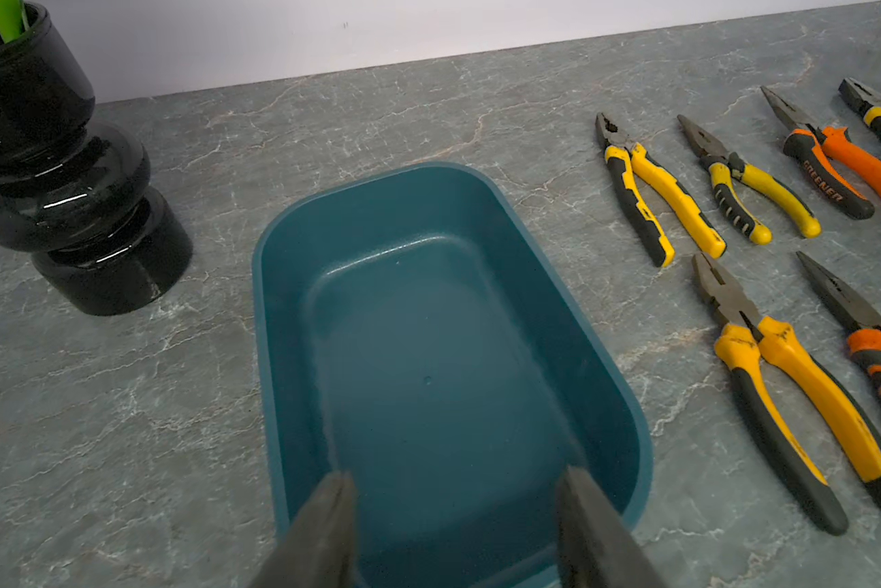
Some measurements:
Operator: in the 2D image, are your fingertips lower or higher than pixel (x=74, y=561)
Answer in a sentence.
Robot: The fingertips are higher in the 2D image.
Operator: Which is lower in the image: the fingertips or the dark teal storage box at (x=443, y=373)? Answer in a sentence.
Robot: In the image, the fingertips appear lower than the dark teal storage box at (x=443, y=373).
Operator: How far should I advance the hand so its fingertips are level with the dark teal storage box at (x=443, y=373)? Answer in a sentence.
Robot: Along where the gripper points, the separation between its tips and the dark teal storage box at (x=443, y=373) is 16.5 centimetres.
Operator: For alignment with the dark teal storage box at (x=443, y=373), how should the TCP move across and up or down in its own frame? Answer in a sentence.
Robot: In the gripper's own frame, pointing the fingers straight at the dark teal storage box at (x=443, y=373) calls for a shift of 0.1 centimetres to the left and 11.9 centimetres down.
